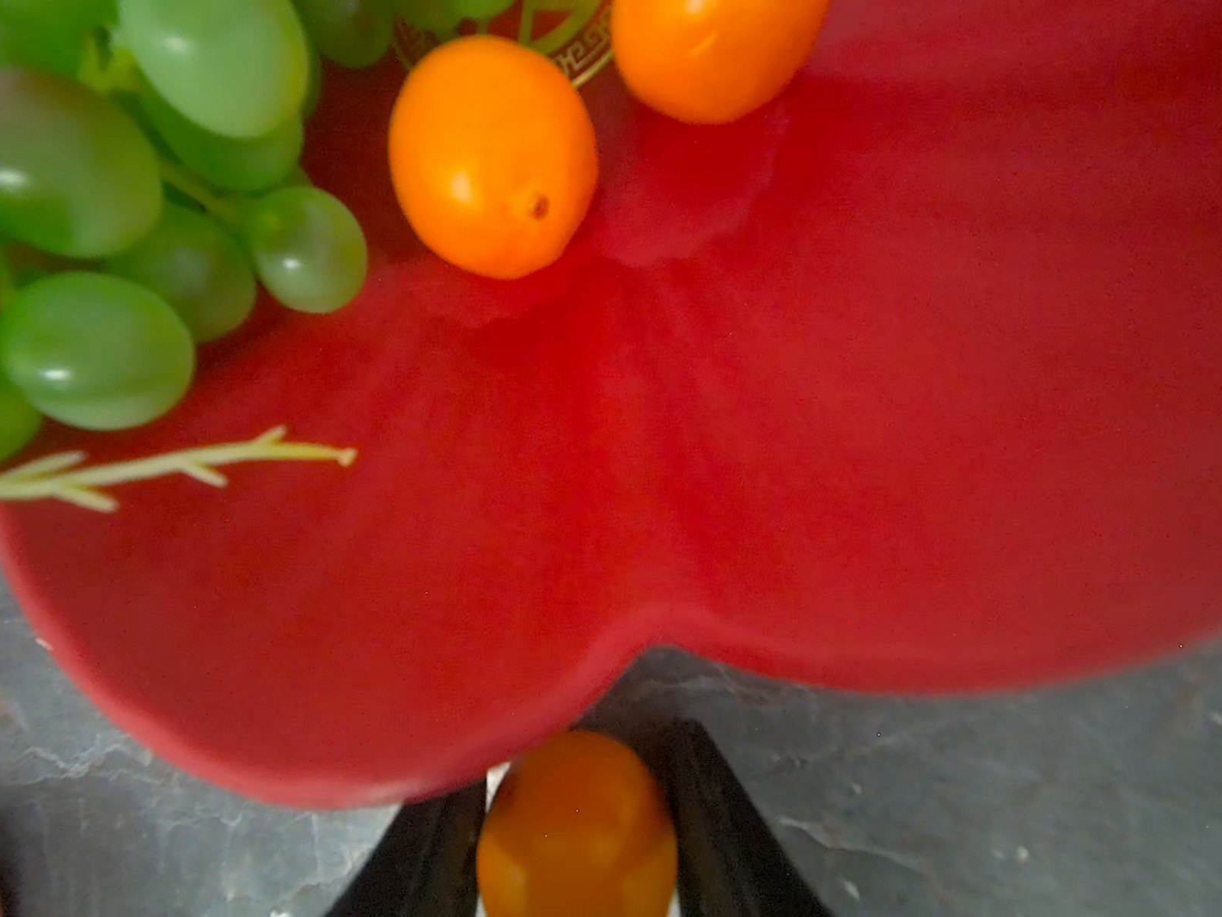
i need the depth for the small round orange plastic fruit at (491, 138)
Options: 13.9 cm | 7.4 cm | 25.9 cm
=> 7.4 cm
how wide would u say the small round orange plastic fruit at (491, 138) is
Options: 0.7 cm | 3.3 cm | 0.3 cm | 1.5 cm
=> 3.3 cm
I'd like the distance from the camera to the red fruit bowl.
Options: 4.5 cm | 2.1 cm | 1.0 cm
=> 4.5 cm
